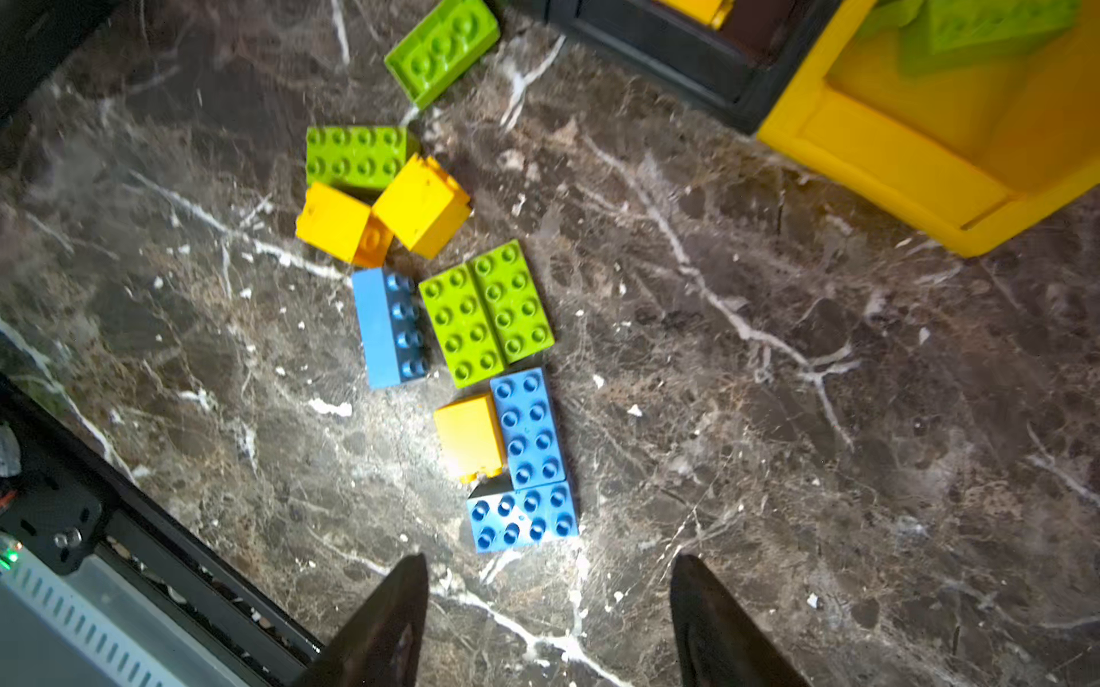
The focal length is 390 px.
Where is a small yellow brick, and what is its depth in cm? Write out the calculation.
Pixel: (338, 225)
Edge pixels: (332, 254), (357, 200)
Span in the image = √((357 - 332)² + (254 - 200)²) = 60 px
Real span ≈ 3.3 cm
Depth = focal length × real span / span in the image = 390 × 3.3 / 60 = 21.4 cm
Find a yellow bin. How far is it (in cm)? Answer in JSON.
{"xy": [953, 177], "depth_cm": 17.2}
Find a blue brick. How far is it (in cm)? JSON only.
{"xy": [384, 289], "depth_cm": 22.0}
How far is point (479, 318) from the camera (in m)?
0.23
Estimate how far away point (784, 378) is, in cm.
22.6
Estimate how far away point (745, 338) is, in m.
0.23
